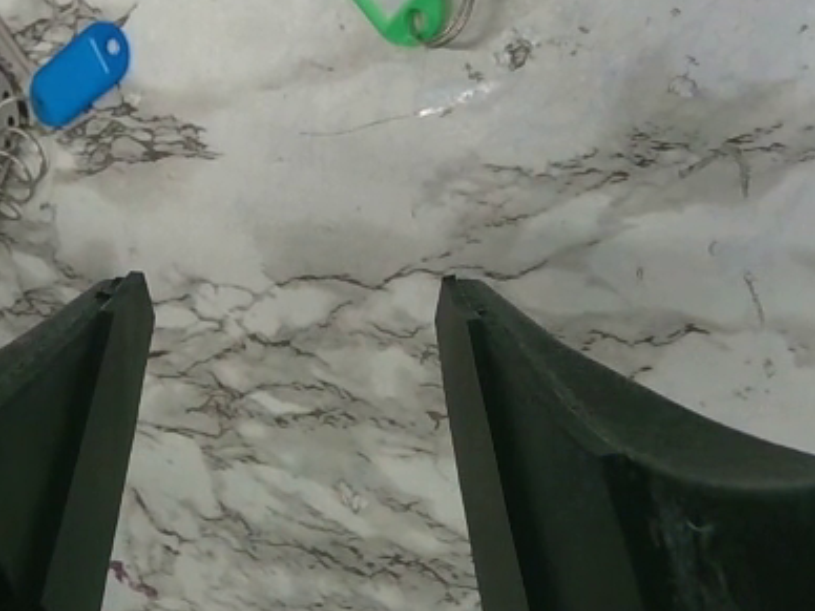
Assuming grippers parked at each side edge of the image and the closer one picks things up, will the right gripper pick up the blue key located at (80, 72)? -> No
If the camera image were mistakenly flipped horizontally, would the blue key located at (80, 72) appear to the right or left of the gripper? -> Right
